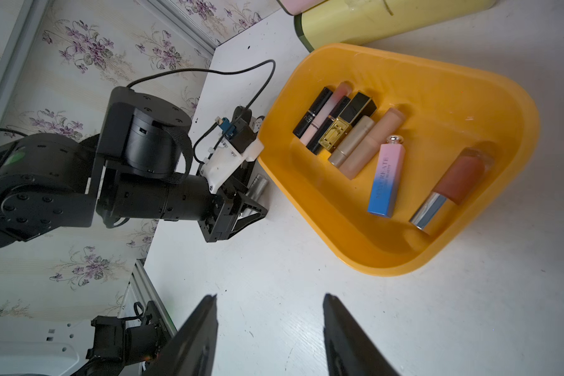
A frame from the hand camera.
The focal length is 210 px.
**Which way should the camera pan to push the pink-and-blue tube out of the frame as quickly as possible: right or left?**
left

**If I draw an arrow from the pink-and-blue tube to the gripper, does it point left or right?**
left

**Would the centre of the photo get closer to the silver cap at 429,211 if the silver cap at 429,211 were nudged slightly rightward?**
no

**Would the horizontal pixel coordinate of the centre be smaller than that of the silver cap at 429,211?**
yes

